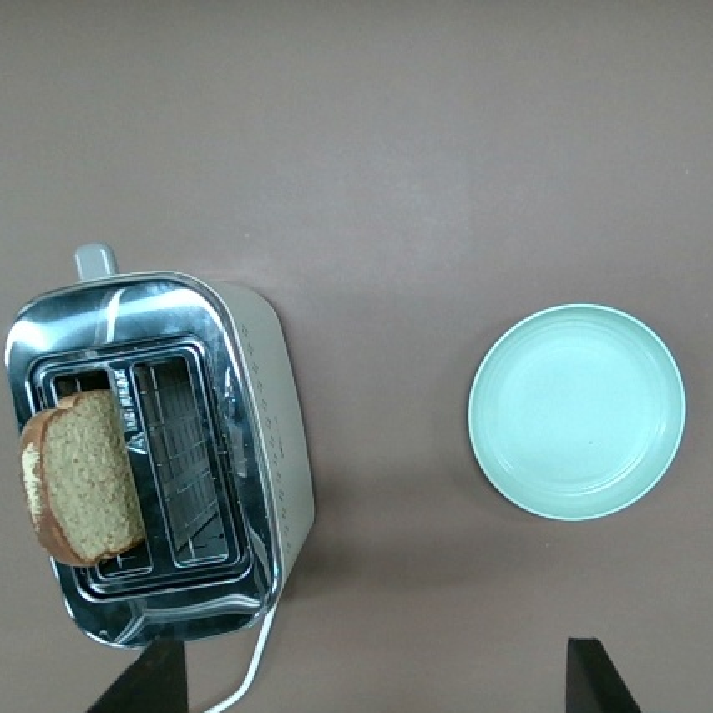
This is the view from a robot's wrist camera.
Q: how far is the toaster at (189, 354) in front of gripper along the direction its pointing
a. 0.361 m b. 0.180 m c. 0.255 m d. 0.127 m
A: c
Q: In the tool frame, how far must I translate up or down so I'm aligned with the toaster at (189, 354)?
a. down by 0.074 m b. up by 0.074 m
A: b
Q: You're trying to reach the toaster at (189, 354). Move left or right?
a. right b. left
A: b
